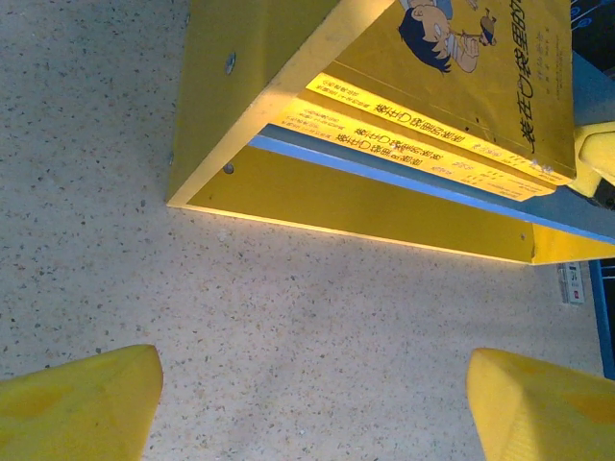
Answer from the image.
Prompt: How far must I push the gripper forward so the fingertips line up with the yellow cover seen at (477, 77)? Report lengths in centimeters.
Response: Around 14.7 cm.

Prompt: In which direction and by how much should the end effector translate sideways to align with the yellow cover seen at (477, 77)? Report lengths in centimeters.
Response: Right by 8.6 cm.

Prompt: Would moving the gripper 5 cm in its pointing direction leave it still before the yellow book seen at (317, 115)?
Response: Yes.

